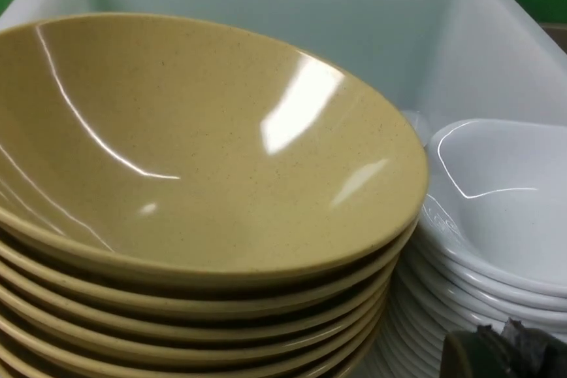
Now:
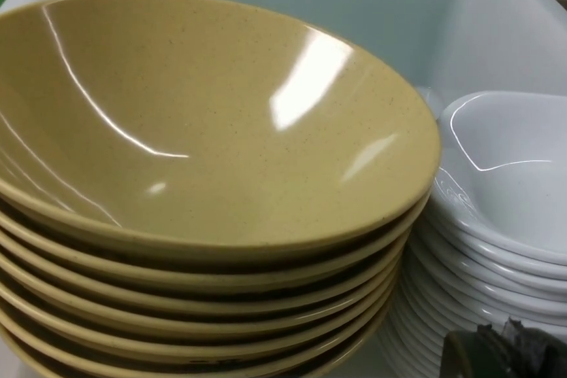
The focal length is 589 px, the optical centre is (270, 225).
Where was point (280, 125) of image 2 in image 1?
[271, 148]
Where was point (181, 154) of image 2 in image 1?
[172, 176]
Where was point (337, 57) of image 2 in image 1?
[328, 82]
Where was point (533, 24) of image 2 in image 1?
[520, 53]
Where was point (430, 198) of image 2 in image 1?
[418, 225]
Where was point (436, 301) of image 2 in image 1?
[423, 327]
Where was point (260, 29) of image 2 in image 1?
[253, 53]
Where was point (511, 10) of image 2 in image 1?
[499, 39]
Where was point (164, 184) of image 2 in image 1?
[154, 205]
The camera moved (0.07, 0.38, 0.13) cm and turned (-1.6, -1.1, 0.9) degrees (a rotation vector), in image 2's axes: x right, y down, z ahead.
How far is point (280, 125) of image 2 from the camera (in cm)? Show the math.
Same point in image 1: (271, 148)
Lens distortion: small
Without the rotation = (271, 148) rotated by (1.6, 1.1, -0.9) degrees = (281, 131)
Shift in y = 131 - 125 = 6 px, too small to triangulate
Depth ≈ 35.2 cm
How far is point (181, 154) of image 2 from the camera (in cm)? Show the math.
Same point in image 1: (172, 176)
Lens distortion: small
Without the rotation = (172, 176) rotated by (1.6, 1.1, -0.9) degrees = (182, 161)
Shift in y = 161 - 154 = 7 px, too small to triangulate
Depth ≈ 35.7 cm
